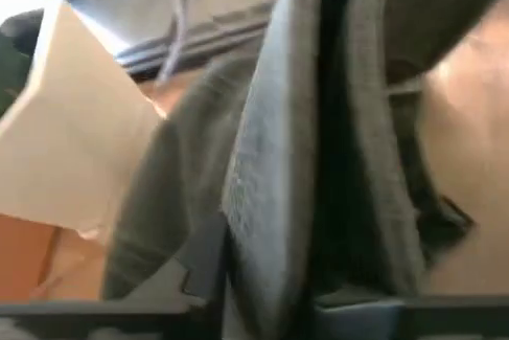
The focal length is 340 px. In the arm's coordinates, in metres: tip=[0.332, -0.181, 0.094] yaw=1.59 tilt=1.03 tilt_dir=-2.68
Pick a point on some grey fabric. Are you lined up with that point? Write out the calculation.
Grey fabric: pixel (297, 175)
Going straight down, the gripper lands at: (341, 286)
Gap right in the image ≈ 0.030 m (measured in the arm's xy plane; from this camera angle, the point appears left of the landing spot)
Gap up in the image ≈ -0.003 m
Image right, in the arm's axes = (cos(yaw), sin(yaw)) = (cos(1.59), sin(1.59)) = (-0.019, 1.000)
Image up, in the arm's axes = (-sin(yaw), cos(yaw)) = (-1.000, -0.019)
Move = gap right × image right + gap up × image up = 0.030 × (-0.019, 1.000) + (-0.003) × (-1.000, -0.019) = (0.002, 0.030) m
Target = tip + move = (0.332, -0.181) + (0.002, 0.030) = (0.334, -0.151) m
Length of the move = √(0.002² + 0.030²) = 0.030 m
Lined up (within 0.02 m)? 0.030 ≥ 0.02, so no
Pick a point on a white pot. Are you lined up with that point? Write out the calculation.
White pot: pixel (56, 143)
Going straight down, the gripper lands at: (341, 286)
Gap right in the image ≈ -0.105 m
Gap up in the image ≈ 0.068 m
Image right, in the arm's axes = (cos(yaw), sin(yaw)) = (cos(1.59), sin(1.59)) = (-0.019, 1.000)
Image up, in the arm's axes = (-sin(yaw), cos(yaw)) = (-1.000, -0.019)
Move = gap right × image right + gap up × image up = -0.105 × (-0.019, 1.000) + 0.068 × (-1.000, -0.019) = (-0.066, -0.106) m
Target = tip + move = (0.332, -0.181) + (-0.066, -0.106) = (0.266, -0.287) m
Length of the move = √((-0.066)² + (-0.106)²) = 0.125 m
Lined up (within 0.02 m)? 0.125 ≥ 0.02, so no
